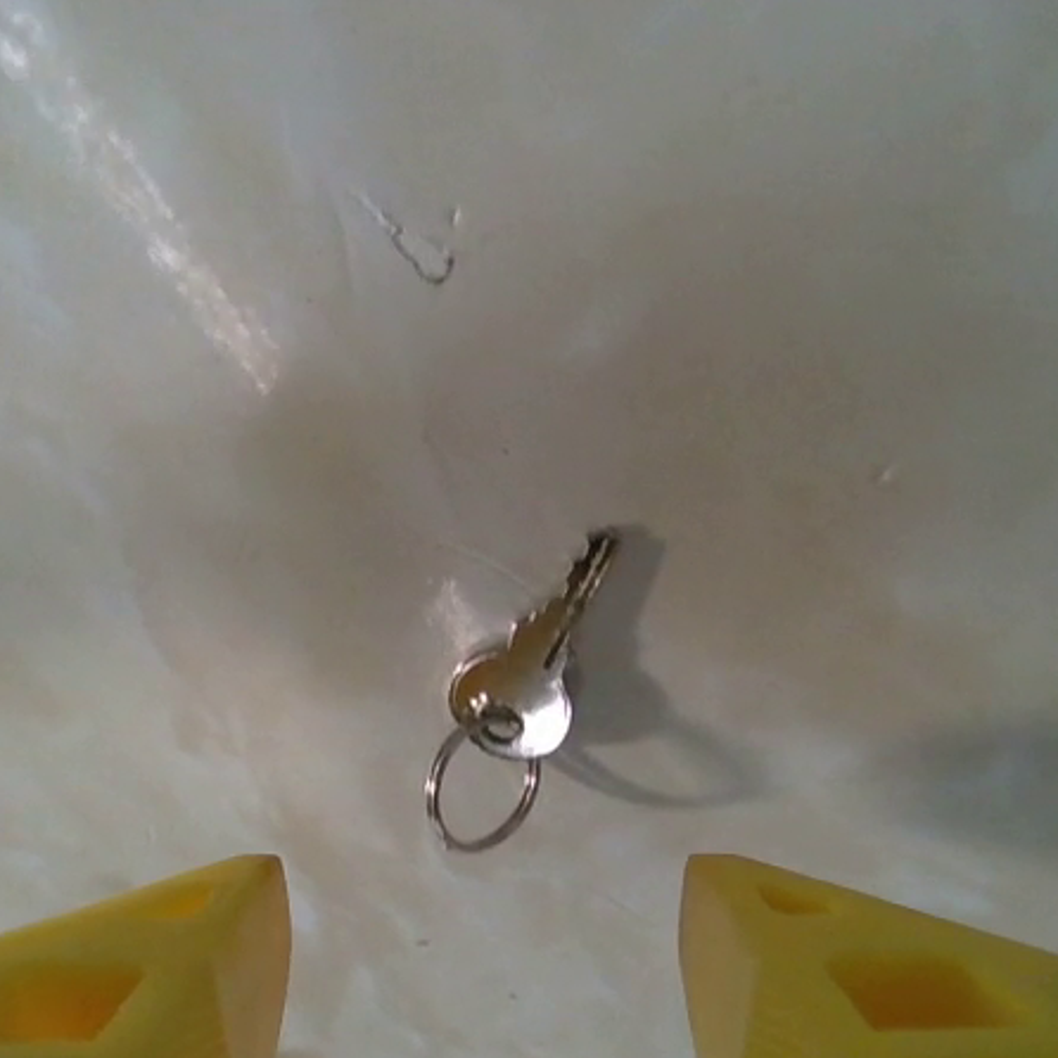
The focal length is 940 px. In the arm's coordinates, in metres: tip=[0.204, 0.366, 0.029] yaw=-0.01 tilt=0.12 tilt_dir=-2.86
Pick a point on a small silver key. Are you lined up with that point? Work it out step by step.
Small silver key: pixel (544, 658)
Where the gripper would land: (504, 763)
Gap right in the image: about 0.004 m
Gap up in the image: about 0.016 m
Image right, in the arm's axes = (cos(yaw), sin(yaw)) = (cos(-0.01), sin(-0.01)) = (1.000, -0.010)
Image up, in the arm's axes = (-sin(yaw), cos(yaw)) = (0.010, 1.000)
Move = gap right * image right + gap up * image up = 0.004 * (1.000, -0.010) + 0.016 * (0.010, 1.000) = (0.004, 0.016) m
New position = tip + move = (0.204, 0.366) + (0.004, 0.016) = (0.208, 0.382) m
Distance to move = sqrt(0.004^2 + 0.016^2) = 0.016 m
Lined up (within 0.02 m)? 0.016 < 0.02, so yes
